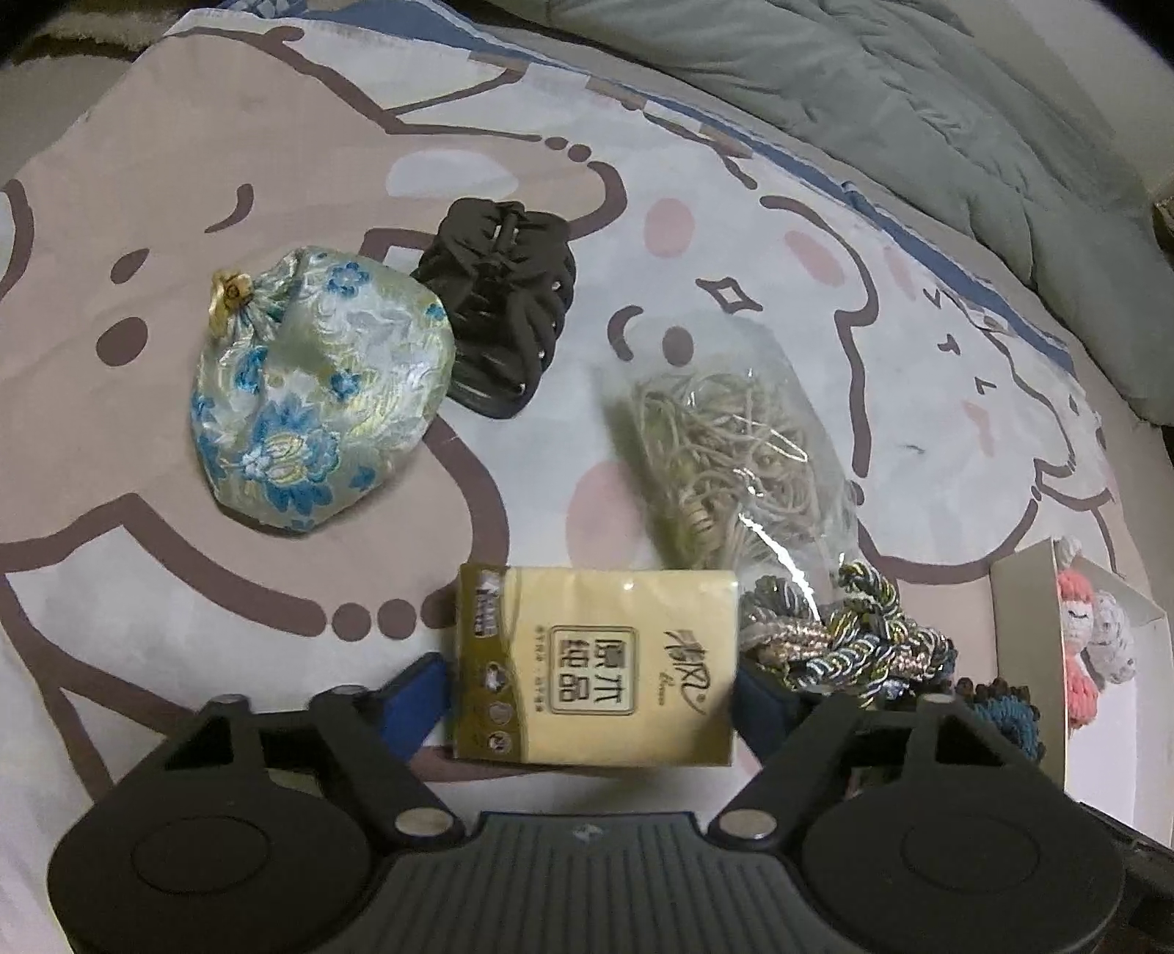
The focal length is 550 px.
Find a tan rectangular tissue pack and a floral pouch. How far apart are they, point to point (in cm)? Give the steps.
Tan rectangular tissue pack: pixel (577, 667), depth ~ 13.3 cm
Floral pouch: pixel (323, 369), depth ~ 14.1 cm
Offset in the image plane ~ 10.9 cm
Depth offset = 14.1 - 13.3 = 0.8 cm
Distance = sqrt(offset in the image plane**2 + depth offset**2) = sqrt(10.9**2 + 0.8**2) = 10.9 cm
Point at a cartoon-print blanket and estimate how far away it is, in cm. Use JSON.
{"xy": [250, 137], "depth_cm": 19.3}
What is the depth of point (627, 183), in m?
0.25
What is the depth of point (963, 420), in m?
0.30
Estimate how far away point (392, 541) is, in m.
0.17
